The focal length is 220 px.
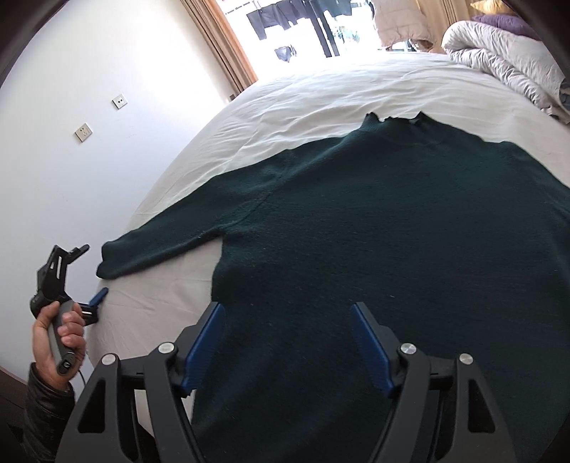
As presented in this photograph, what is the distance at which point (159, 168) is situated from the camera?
1024 millimetres

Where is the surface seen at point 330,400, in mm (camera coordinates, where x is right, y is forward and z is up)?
(27, 107, -92)

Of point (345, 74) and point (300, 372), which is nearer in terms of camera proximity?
point (300, 372)

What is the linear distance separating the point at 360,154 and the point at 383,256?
0.128 m

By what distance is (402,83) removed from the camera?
41.1 centimetres

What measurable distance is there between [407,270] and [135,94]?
4.600 ft

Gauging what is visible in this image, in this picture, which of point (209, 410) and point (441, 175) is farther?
point (441, 175)

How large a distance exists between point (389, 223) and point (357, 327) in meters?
0.106

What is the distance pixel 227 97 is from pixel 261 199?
1.771m

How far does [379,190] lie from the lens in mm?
189

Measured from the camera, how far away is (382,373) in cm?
6.4

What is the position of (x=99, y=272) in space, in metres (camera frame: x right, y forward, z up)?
(-0.312, 0.269, -0.042)

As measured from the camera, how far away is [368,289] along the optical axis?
0.147m

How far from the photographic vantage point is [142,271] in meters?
0.245

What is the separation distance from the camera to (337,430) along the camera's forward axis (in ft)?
0.299

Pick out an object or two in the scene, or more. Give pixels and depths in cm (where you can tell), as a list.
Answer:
- rolled grey duvet (498,56)
- white wall (88,107)
- dark green sweater (391,231): 16.2 cm

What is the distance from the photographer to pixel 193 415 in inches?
4.81

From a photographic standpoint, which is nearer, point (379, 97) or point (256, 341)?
point (256, 341)
